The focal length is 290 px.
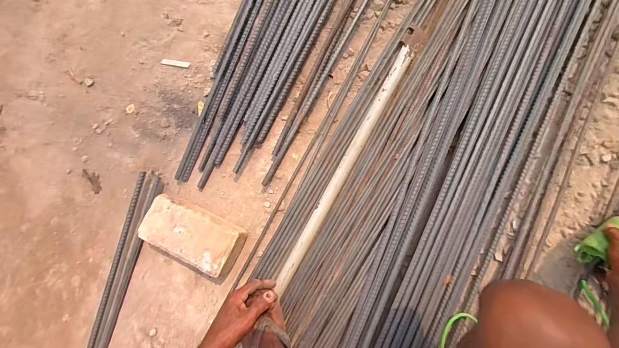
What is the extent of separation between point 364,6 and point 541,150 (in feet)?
1.721

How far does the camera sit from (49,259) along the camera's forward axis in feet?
2.380

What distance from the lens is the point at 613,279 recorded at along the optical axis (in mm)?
474

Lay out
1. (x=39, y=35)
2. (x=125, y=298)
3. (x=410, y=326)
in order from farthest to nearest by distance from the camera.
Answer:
(x=39, y=35) > (x=125, y=298) > (x=410, y=326)

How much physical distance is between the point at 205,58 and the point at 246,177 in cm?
31.7

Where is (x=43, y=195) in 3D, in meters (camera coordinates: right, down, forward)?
(-0.686, 0.054, 0.740)

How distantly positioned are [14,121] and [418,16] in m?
1.094

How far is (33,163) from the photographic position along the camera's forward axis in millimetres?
759

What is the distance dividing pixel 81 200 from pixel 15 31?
55.5 centimetres

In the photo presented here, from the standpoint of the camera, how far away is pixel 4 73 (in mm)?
779

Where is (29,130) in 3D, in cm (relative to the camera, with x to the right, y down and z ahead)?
(-76.2, -11.9, 77.9)

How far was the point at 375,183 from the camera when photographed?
25.07 inches

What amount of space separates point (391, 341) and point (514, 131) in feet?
1.702

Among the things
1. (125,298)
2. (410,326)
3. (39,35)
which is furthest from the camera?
(39,35)

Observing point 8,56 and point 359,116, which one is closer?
point 359,116

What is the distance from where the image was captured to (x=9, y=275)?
73.7 cm

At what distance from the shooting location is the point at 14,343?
2.348 feet

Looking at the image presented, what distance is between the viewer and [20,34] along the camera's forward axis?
81.8cm

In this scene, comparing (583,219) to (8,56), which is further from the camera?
(8,56)

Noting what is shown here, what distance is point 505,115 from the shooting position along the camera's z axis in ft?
2.030

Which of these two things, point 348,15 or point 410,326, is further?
point 348,15

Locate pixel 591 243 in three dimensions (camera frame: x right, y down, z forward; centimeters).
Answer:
(55.4, 13.7, 56.5)

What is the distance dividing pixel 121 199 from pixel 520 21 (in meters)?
1.005
